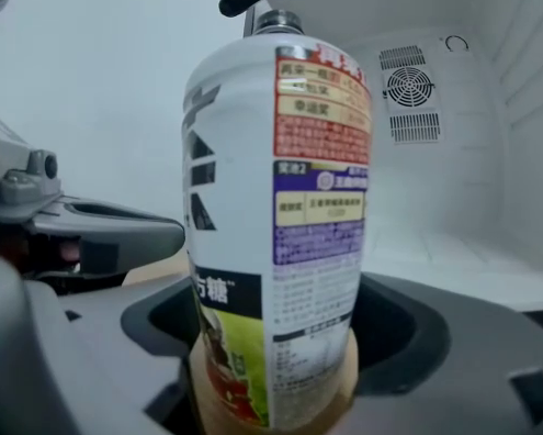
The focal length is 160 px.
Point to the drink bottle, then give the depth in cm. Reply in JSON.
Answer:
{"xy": [275, 165], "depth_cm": 5.7}

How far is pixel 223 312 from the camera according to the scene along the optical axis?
2.99 inches

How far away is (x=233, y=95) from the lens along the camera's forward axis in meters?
0.053

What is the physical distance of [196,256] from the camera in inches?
3.03

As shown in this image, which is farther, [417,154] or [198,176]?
[417,154]

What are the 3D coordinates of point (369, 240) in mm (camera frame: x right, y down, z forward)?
(187, 48, 295)

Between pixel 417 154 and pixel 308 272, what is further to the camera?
pixel 417 154

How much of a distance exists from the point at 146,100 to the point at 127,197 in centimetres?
29.1

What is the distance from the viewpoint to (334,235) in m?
0.071

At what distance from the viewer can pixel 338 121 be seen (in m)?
0.061

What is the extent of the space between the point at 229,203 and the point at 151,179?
1.645 ft

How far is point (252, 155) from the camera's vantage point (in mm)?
57

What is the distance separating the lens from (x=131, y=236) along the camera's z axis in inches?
3.27

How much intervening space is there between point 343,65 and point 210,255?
0.359 ft

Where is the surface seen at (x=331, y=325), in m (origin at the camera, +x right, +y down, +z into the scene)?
(0.032, 0.060, 0.082)

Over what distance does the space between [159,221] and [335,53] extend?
15.3 cm

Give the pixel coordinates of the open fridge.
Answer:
[488,130]

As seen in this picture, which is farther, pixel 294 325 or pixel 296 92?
pixel 294 325

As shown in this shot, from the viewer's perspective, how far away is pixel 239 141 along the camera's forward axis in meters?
0.057
